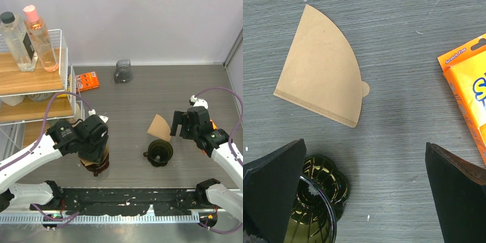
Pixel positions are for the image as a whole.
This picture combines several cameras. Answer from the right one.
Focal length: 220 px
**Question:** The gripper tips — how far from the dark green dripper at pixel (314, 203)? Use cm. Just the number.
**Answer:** 16.6

